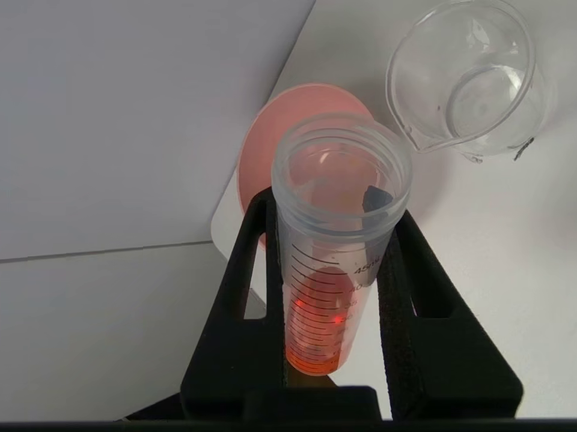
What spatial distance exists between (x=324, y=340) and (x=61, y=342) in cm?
43.9

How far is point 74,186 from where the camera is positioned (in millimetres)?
345

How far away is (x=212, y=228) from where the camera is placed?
1.665 ft

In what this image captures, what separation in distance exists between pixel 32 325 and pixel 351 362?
335mm

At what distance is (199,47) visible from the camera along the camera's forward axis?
34.4 cm

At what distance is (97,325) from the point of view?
482 millimetres

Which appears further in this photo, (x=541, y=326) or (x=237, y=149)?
(x=237, y=149)

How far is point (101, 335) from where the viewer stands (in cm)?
49.8

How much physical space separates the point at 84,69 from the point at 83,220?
0.486 feet

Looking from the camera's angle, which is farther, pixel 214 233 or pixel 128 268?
pixel 214 233

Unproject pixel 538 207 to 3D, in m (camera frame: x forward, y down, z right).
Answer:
(0.284, -0.006, 0.186)

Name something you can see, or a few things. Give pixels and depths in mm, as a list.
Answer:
- red tube [327, 282]: 109 mm

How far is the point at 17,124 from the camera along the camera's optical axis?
0.283 m

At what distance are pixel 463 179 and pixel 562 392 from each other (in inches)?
6.79

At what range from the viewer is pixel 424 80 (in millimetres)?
286

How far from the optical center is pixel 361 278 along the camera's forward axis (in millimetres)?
109

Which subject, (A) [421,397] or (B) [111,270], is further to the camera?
(B) [111,270]

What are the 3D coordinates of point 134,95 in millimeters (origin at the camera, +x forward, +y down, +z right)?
(332, -104, -131)
